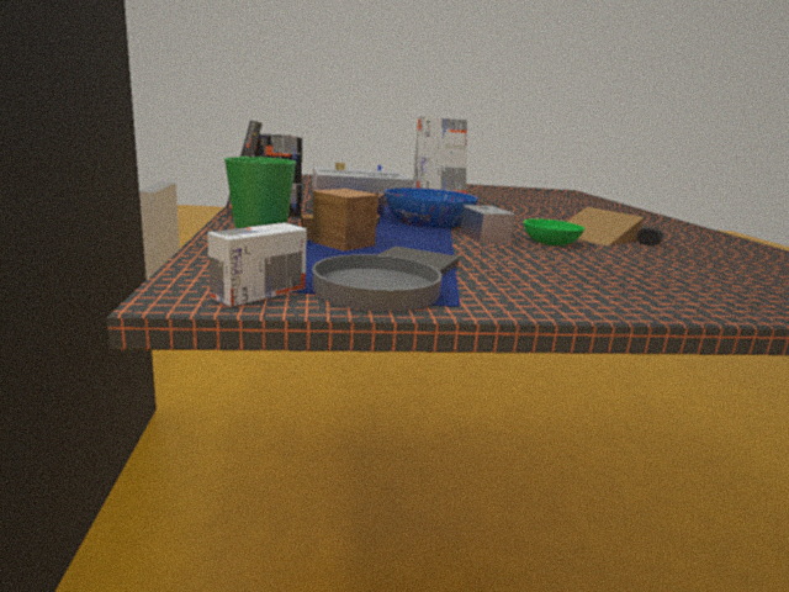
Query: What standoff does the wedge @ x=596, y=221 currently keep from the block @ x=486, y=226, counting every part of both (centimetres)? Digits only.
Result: 11.5
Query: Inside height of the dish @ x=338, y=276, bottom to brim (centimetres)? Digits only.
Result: 1.4
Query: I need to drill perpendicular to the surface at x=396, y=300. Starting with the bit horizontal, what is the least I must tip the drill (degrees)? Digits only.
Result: 3
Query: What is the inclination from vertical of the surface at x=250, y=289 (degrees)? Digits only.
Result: 0
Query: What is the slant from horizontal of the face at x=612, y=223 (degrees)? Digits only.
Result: 23
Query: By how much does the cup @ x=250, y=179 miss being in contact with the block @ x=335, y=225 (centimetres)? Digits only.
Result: 2.6
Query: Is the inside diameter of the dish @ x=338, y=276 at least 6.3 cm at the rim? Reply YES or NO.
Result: YES.
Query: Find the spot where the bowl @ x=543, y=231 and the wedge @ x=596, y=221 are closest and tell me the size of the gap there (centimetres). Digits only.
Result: 3.9
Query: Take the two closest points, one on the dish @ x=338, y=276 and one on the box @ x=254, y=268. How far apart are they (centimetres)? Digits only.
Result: 0.6
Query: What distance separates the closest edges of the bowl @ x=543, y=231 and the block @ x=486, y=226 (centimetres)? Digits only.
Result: 2.2
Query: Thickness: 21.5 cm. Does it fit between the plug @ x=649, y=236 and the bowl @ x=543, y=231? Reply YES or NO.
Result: NO.
